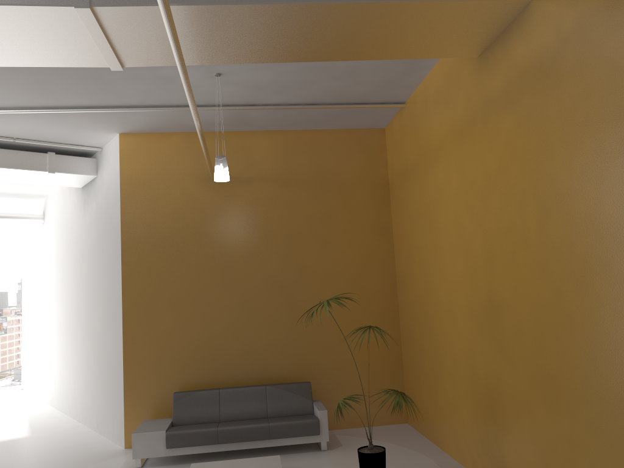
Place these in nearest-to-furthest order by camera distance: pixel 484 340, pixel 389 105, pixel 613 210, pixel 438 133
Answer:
pixel 613 210
pixel 484 340
pixel 438 133
pixel 389 105

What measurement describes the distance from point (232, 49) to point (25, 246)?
11.9m

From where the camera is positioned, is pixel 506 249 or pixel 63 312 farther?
pixel 63 312

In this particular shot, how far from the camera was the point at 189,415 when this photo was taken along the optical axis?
716cm

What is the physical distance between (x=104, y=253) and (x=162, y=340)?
1.80 m

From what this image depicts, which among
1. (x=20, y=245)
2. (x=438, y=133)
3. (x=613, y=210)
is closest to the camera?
(x=613, y=210)

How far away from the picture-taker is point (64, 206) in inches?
420

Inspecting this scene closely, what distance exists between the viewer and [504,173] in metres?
4.70

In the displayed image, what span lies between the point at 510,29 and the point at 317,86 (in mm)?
2698

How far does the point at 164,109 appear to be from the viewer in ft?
22.9

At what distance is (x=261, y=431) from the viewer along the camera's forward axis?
21.9 ft

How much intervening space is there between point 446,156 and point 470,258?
123cm

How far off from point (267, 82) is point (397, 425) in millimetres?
5151

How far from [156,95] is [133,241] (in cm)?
227

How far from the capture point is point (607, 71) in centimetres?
333

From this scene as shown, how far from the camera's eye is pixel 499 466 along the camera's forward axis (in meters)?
5.03

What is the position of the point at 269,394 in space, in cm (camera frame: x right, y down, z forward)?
(-59, 220, 740)

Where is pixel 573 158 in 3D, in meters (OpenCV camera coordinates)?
(1.79, -0.52, 3.71)

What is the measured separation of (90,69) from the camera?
580 cm

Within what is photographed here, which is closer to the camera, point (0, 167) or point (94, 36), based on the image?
point (94, 36)

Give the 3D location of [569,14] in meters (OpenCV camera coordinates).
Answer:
(1.75, -1.49, 3.68)

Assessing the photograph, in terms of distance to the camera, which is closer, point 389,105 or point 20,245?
point 389,105

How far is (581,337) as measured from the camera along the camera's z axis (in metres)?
3.72
